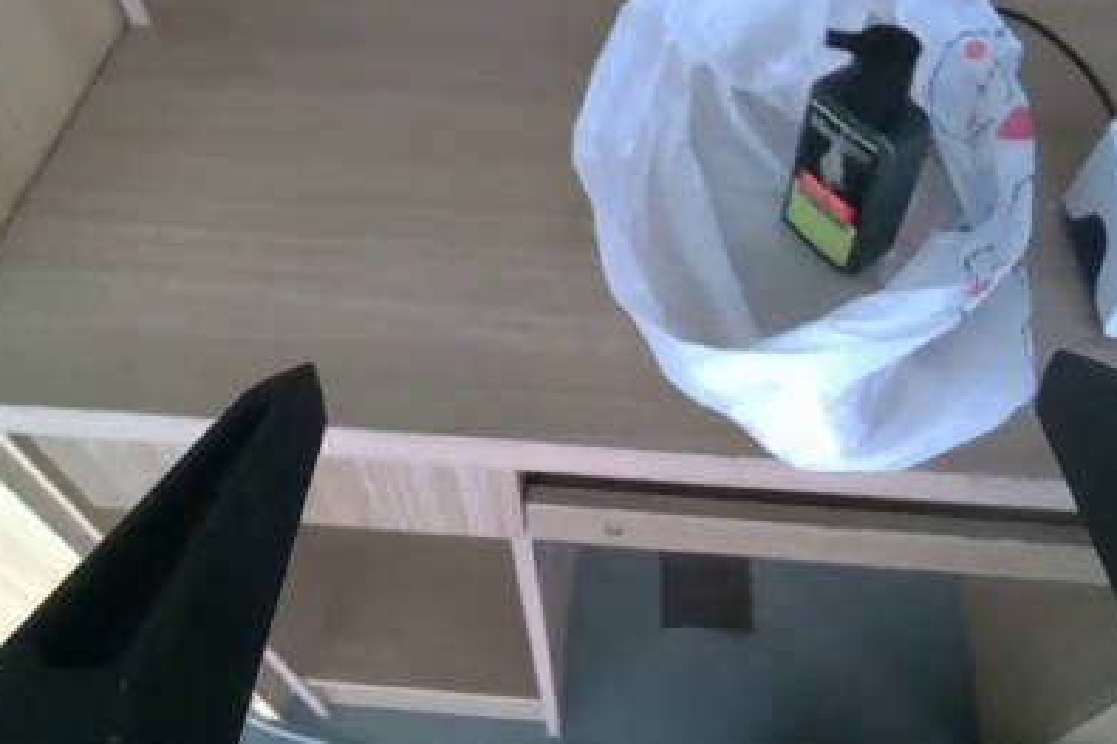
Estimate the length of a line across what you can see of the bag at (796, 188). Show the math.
Real size ≈ 22.8 cm
Opposite edges: (583, 188), (1033, 188)
Size in pixels = 1033 - 583 = 450 px
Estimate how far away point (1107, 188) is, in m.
0.51
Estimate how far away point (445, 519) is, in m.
0.59
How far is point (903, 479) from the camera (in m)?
0.47
